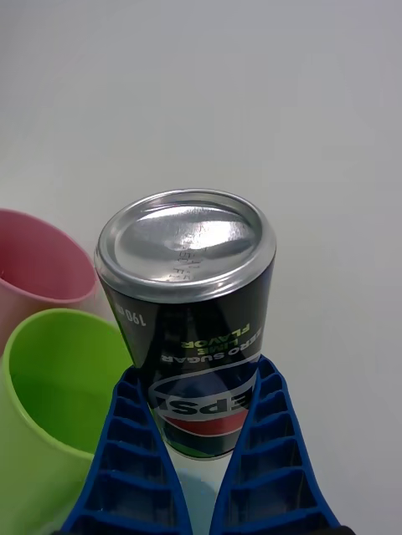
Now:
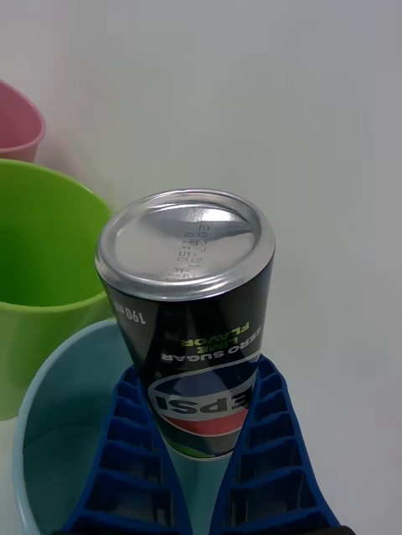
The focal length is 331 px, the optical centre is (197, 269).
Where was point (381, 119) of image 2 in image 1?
[362, 326]
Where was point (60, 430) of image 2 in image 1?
out of view
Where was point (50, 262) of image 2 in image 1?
[75, 395]
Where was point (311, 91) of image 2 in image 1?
[313, 297]
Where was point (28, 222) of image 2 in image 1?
[69, 358]
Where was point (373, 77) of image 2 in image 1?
[356, 297]
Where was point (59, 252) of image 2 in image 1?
[87, 386]
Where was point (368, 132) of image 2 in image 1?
[354, 333]
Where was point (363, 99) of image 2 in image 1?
[349, 310]
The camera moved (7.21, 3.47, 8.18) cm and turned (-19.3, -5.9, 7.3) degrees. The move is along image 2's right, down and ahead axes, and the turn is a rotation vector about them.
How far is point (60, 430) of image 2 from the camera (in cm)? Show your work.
In image 1: out of view, so can't triangulate
Depth ≈ 35.3 cm
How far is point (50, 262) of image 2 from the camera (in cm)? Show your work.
In image 1: (75, 395)
Lens distortion: small
With the camera's turn undone = (75, 395) rotated by (19.3, 5.9, -7.3) degrees = (128, 287)
Shift in x = 128 − 50 = 78 px
Pixels from centre = 128 − 197 = -69 px
Depth = (focal length × move right − pixels from centre × move ahead) / shift = (331 × 7.21 − (-69) × 8.18) / 78 = (2386.51 − (-564.42)) / 78 = 2950.93 / 78 = 37.8 cm
